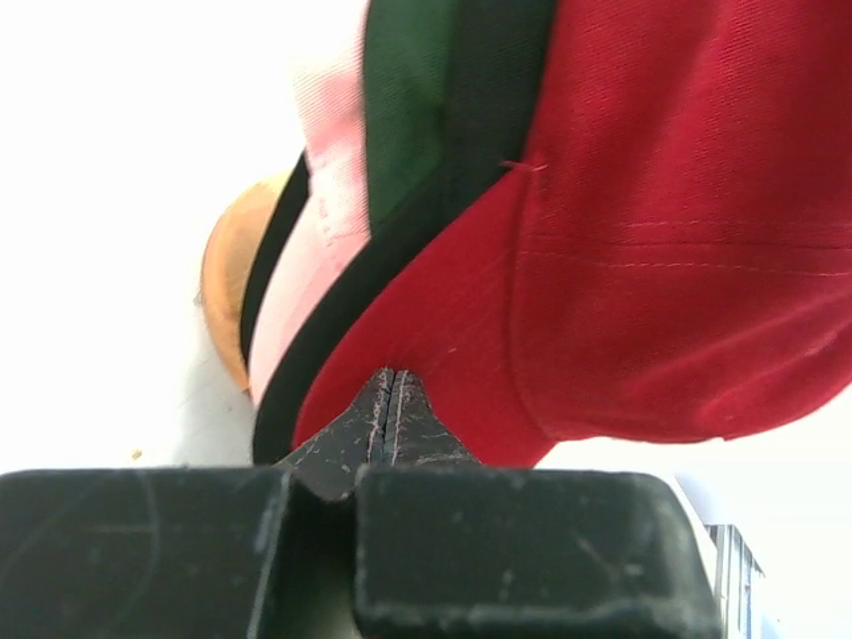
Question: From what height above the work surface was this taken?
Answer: 9 inches

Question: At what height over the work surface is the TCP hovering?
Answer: 5 inches

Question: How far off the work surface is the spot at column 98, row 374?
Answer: 0 inches

